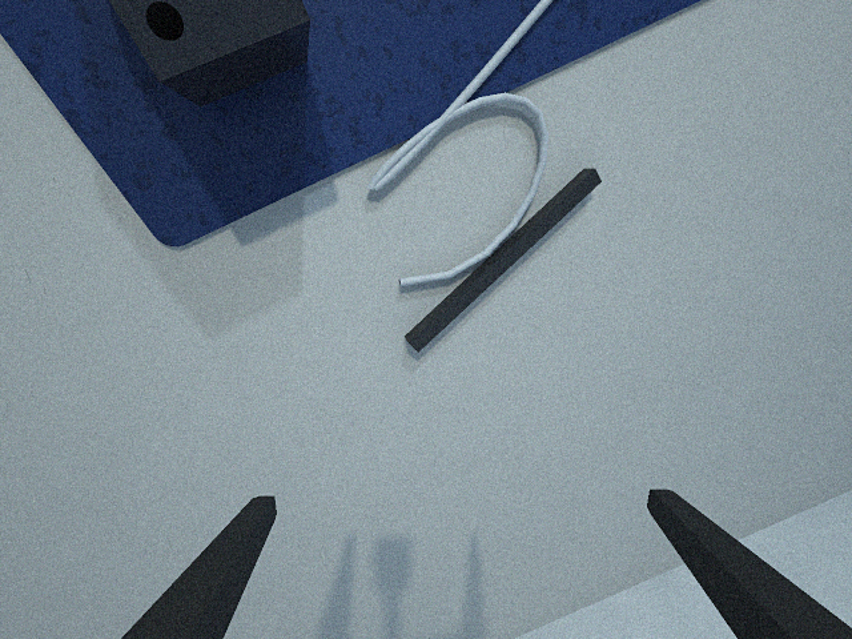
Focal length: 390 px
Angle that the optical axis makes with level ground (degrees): 63 deg
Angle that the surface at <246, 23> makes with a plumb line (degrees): 90 deg
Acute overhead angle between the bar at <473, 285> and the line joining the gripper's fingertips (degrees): 40 deg
